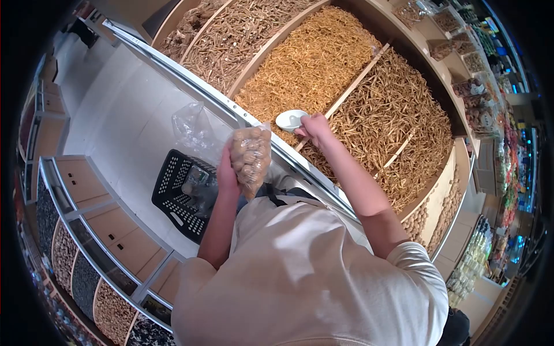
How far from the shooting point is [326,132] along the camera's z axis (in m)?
0.452

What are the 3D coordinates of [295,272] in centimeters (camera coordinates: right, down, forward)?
(1.9, 14.7, 25.5)

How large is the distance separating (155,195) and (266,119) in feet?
2.676

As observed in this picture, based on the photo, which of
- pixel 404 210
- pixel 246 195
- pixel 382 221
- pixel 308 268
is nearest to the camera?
pixel 308 268

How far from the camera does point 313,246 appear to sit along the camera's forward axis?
317 mm

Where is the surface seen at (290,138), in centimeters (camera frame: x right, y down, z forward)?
(2.4, -15.7, 64.0)

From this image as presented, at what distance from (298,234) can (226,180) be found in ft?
0.734

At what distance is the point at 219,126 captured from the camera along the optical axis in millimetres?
1485

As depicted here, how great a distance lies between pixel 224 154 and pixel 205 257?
27.1 cm

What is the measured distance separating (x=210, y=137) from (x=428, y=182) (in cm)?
89.5

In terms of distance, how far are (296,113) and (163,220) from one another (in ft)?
4.787

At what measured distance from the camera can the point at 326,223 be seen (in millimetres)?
370

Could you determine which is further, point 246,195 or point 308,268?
point 246,195

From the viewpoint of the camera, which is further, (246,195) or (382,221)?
(246,195)

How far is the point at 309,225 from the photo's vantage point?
356mm

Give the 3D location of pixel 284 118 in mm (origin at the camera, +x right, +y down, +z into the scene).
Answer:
(4, -218, 587)

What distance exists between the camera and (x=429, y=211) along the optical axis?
75.7cm

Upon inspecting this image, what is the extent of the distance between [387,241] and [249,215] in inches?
15.84

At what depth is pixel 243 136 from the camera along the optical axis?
423mm

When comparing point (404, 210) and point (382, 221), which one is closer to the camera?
point (382, 221)

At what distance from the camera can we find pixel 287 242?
31.7cm

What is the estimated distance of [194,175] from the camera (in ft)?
4.078

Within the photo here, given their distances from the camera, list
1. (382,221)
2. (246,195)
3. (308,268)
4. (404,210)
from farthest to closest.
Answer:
1. (404,210)
2. (246,195)
3. (382,221)
4. (308,268)
